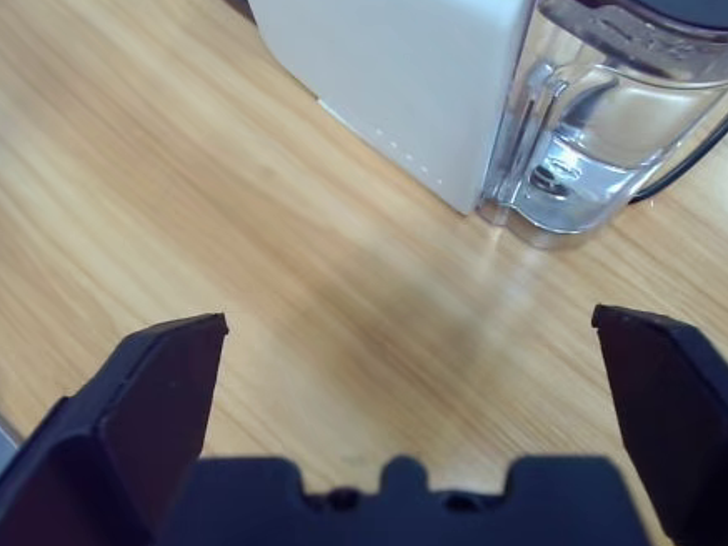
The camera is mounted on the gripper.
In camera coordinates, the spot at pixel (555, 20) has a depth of 16.4 cm.
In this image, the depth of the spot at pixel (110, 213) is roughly 33.1 cm.
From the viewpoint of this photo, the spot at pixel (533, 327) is 27.9 cm away.
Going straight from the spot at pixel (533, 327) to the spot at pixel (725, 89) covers 15.0 cm.
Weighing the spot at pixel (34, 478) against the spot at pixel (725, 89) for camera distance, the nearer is the spot at pixel (34, 478).
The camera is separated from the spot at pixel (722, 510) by 7.2 cm.
